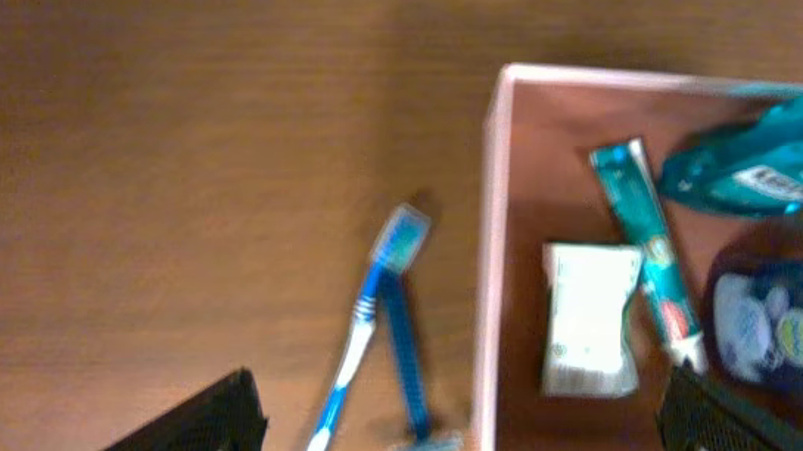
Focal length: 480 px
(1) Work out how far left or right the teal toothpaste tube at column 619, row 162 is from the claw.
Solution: Maybe 9.4 cm right.
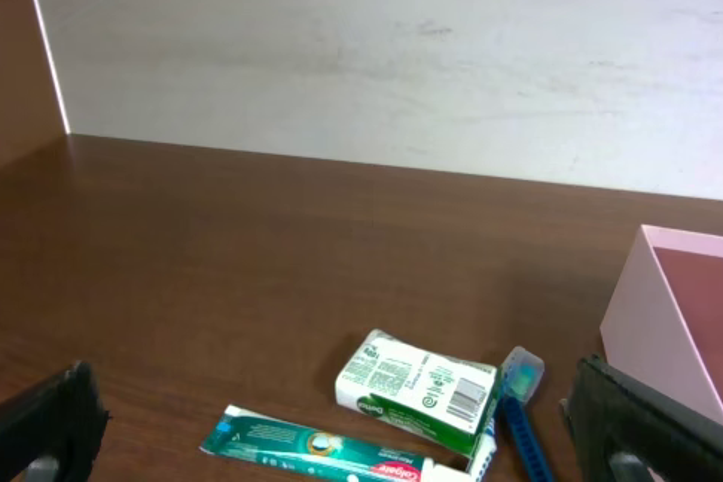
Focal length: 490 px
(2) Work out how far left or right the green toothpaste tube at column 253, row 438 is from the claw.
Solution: Maybe 4.7 cm left.
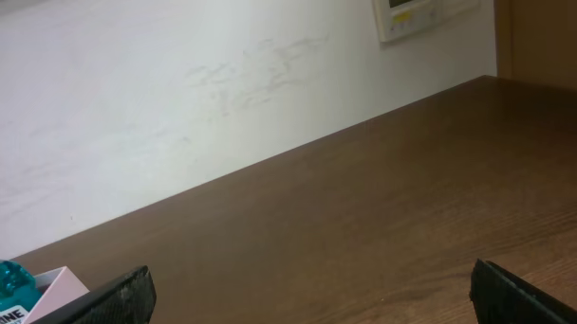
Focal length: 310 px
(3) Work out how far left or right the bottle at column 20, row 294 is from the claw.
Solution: Maybe 25.2 cm left.
